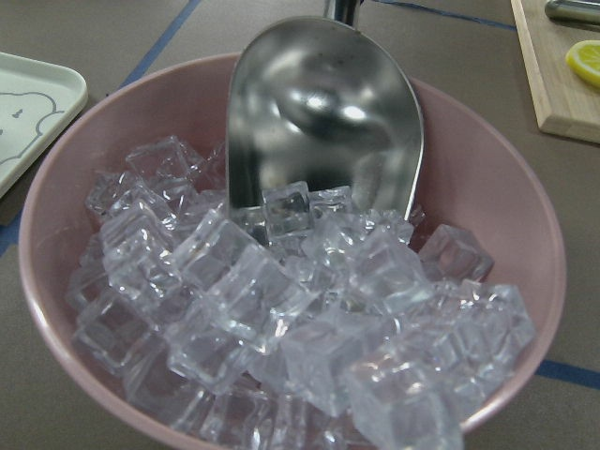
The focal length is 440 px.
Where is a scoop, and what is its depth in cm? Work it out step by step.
Pixel: (323, 112)
Endpoints: (229, 101), (420, 111)
Size in the image = sqrt((420 - 229)^2 + (111 - 101)^2) = 191 px
True size: about 9.5 cm
Depth = focal length * true size / size in the image = 440 * 9.5 / 191 = 21.9 cm
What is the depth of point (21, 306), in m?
0.231
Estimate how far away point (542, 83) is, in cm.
38.7
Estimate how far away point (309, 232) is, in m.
0.198
